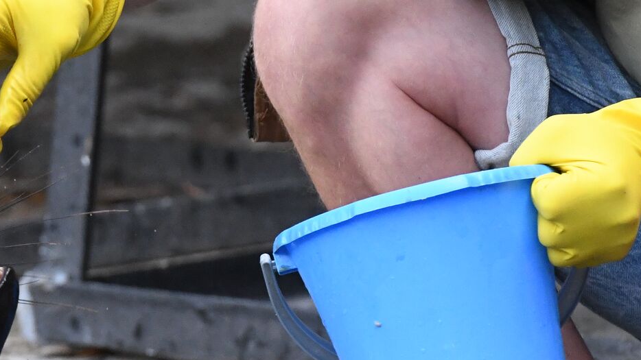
Give me the depth of the bucket rim at <395, 201>. Round it.
=> The bucket rim at <395, 201> sits about 1.6 m away.
How do point <586, 49> and the blue plastic bucket at <438, 321> compare, which is closer to the camera?
=> It looks like the blue plastic bucket at <438, 321> is nearer.
Estimate how far from the lens point <486, 140> is. Round it.
=> Close to 1.9 m.
I want to know how far point <403, 61> is from the bucket rim at <395, 201>. Round it.
=> Somewhere around 0.3 m.
Please determine how far apart the blue plastic bucket at <438, 321> and point <586, 49> are. Round it.
=> Straight line: 0.4 m.
Guess how far point <397, 234> is from the lens. Round it.
=> Point <397, 234> sits about 1.6 m away.
Distance from point <397, 234> to point <486, 140>? Round it.
=> Just about 0.3 m.
